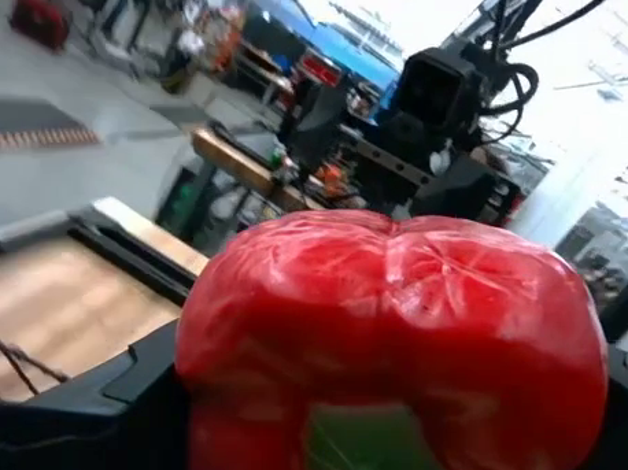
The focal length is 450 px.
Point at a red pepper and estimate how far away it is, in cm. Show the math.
Position in the image: (357, 310)
Edge pixels: (178, 346), (604, 346)
Span in pixels = 604 - 178 = 426 px
Actual span ≈ 6.5 cm
Depth = focal length × actual span / span in pixels = 450 × 6.5 / 426 = 6.9 cm
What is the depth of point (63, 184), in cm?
253.2
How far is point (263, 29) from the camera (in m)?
4.872
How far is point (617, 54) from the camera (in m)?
4.079
